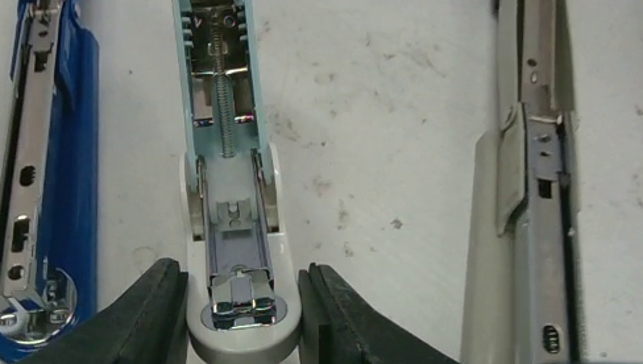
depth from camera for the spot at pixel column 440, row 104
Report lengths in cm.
25.6 cm

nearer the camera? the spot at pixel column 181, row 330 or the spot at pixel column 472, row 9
the spot at pixel column 181, row 330

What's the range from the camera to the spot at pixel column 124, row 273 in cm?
20.2 cm

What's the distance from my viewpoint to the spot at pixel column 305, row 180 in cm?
23.0 cm

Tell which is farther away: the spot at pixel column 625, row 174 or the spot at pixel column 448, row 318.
the spot at pixel column 625, row 174

